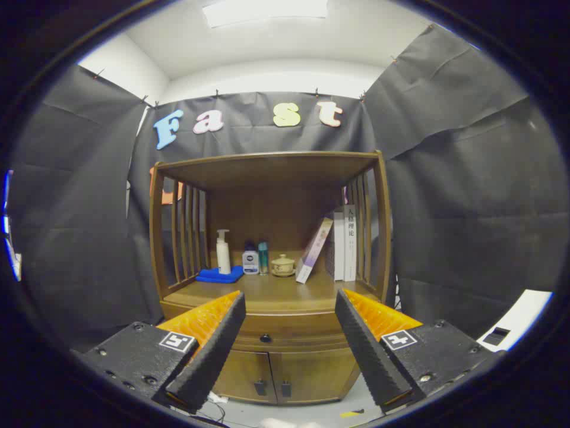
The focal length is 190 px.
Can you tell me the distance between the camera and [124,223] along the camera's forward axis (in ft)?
3.007

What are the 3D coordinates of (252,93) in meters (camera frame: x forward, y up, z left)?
(1.274, 1.155, 0.275)

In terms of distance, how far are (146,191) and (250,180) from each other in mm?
929

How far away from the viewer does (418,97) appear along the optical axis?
26.02 inches

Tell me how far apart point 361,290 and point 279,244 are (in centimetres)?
37.6

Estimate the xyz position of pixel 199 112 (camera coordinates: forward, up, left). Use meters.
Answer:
(1.196, 0.924, 0.684)

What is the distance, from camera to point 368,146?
121.6 cm

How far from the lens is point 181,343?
0.190 ft

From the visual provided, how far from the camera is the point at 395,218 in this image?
100.4 centimetres

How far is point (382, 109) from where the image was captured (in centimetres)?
103.4

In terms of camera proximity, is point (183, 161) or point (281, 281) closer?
point (183, 161)

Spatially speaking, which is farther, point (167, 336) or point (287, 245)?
point (287, 245)

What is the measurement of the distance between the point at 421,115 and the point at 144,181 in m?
1.784

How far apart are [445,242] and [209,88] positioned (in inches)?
84.68

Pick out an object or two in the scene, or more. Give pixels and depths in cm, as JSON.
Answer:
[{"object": "small pot", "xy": [283, 266], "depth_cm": 64.5}, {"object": "countertop", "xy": [271, 294], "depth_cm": 47.9}]

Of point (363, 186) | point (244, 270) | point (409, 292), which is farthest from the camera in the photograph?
point (409, 292)

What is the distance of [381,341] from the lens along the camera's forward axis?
2.50 inches

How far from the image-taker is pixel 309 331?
1.162 feet
